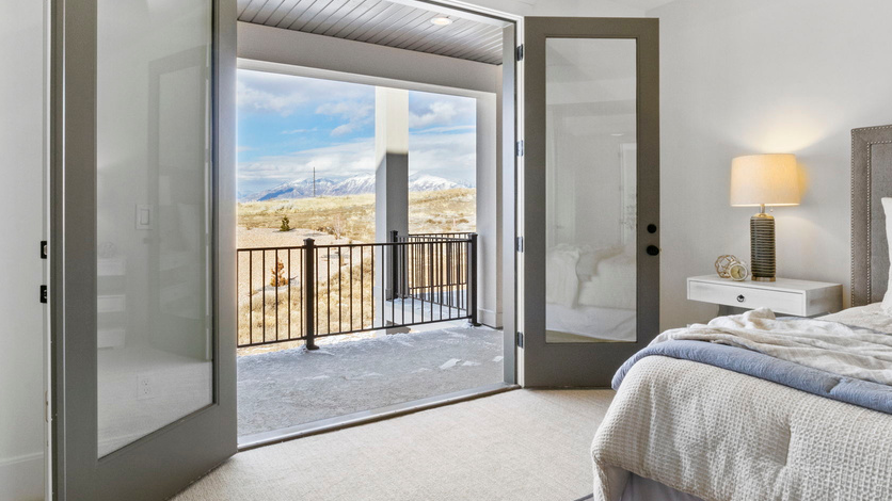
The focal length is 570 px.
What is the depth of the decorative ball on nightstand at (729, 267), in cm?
350.2
